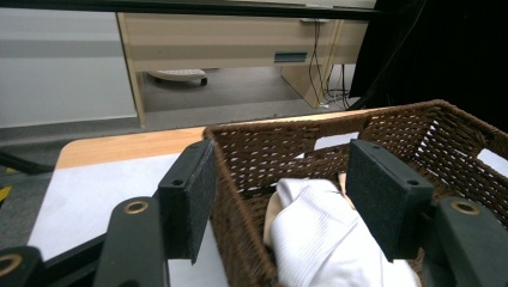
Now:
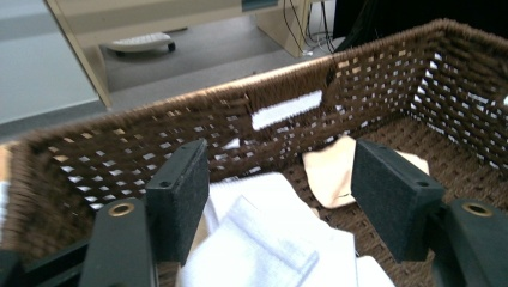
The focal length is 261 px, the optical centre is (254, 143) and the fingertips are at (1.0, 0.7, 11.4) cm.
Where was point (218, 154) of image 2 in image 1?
[291, 161]
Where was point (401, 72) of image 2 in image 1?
[411, 129]
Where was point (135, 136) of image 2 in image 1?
[254, 139]
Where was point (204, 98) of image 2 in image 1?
[295, 123]
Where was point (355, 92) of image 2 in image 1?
[379, 137]
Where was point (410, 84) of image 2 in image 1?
[416, 138]
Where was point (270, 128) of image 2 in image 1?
[323, 150]
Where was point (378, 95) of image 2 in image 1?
[394, 141]
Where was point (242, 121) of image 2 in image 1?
[310, 142]
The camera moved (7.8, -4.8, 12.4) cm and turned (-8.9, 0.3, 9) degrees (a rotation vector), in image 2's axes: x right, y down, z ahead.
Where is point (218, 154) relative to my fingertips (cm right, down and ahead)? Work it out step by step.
Same point in image 1: (291, 161)
Lens distortion: small
With the camera's turn undone = (291, 161) rotated by (8.9, -0.3, -9) degrees = (289, 115)
Shift in x = 289 - 218 = 71 px
Pixels from centre = 289 - 254 = 35 px
Depth = (focal length · move right - pixels from centre · move ahead) / shift = (261 · 7.8 - 35 · 12.4) / 71 = (2035.8 - 434) / 71 = 1601.8 / 71 = 22.6 cm
Right of the camera = (x - centre x) · depth / focal length = (218 - 254) · 22.6 / 261 = -3.1 cm
Down from the camera = (y - centre y) · depth / focal length = (154 - 143) · 22.6 / 261 = 1.0 cm
Offset = (right, down, depth) - fingertips = (-3.1, 1.0, 22.6) - (1.0, 0.7, 11.4) = (-4.1, 0.3, 11.2) cm
Would closing now pinch that exact spot? no
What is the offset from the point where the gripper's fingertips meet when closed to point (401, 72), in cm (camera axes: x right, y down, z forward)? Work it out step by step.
Same point in image 1: (411, 129)
Lens distortion: small
With the camera's turn undone = (411, 129) rotated by (8.9, -0.3, -9) degrees = (406, 63)
Shift in y = 63 - 72 = -9 px, too small to triangulate
Estimated depth ≈ 28.1 cm
Right of the camera ≈ 16.0 cm
Down from the camera ≈ -7.8 cm
Offset = (right, down, depth) - fingertips = (16.0, -7.8, 28.1) - (1.0, 0.7, 11.4) = (15.0, -8.5, 16.7) cm
Would closing now pinch that exact spot? no
